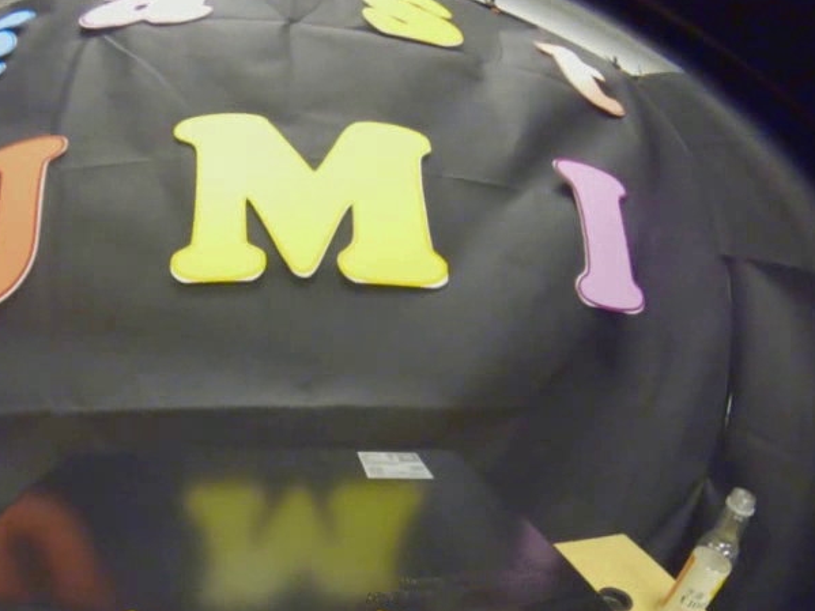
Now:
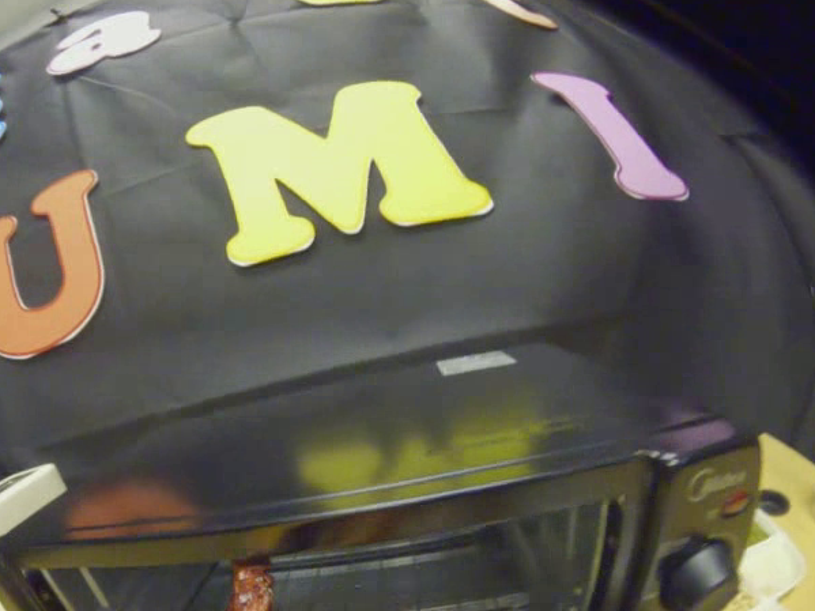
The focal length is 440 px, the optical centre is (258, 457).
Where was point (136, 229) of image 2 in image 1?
[85, 213]
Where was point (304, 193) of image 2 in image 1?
[269, 222]
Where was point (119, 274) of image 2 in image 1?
[51, 257]
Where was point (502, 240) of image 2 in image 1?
[443, 318]
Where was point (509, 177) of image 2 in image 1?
[475, 257]
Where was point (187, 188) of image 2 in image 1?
[153, 183]
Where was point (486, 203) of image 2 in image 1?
[441, 278]
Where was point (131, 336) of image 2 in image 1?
[42, 327]
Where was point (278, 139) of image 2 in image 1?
[266, 157]
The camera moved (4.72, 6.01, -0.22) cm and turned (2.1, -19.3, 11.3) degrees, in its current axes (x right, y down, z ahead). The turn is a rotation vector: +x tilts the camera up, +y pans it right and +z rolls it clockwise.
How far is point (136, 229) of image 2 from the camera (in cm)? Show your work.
Same point in image 1: (85, 213)
Lens distortion: too large to triangulate
Depth ≈ 52.0 cm
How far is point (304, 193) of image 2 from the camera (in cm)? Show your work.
Same point in image 1: (269, 222)
Lens distortion: too large to triangulate
Depth ≈ 46.1 cm
